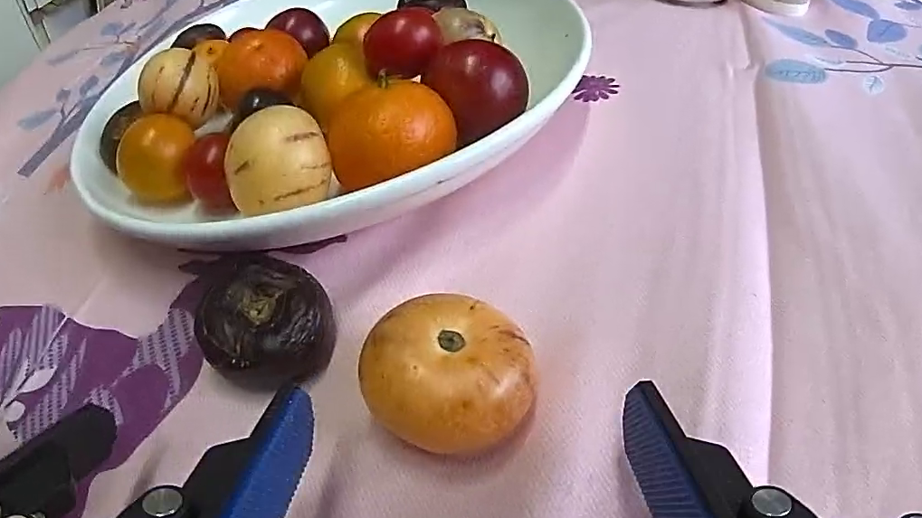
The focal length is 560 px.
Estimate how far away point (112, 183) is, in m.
0.211
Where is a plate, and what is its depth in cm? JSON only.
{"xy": [549, 33], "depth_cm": 25.2}
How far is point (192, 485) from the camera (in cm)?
7.9
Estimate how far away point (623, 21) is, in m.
0.308
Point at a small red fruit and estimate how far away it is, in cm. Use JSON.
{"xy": [399, 46], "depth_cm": 20.2}
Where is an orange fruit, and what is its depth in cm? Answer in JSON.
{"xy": [394, 127], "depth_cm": 17.5}
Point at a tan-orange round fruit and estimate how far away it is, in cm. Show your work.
Position in the image: (444, 368)
Opposite edges: (375, 325), (521, 422)
Apparent size = √((521 - 375)² + (422 - 325)²) = 175 px
Physical size ≈ 4.3 cm
Distance = focal length · physical size / apparent size = 560 · 4.3 / 175 = 13.8 cm
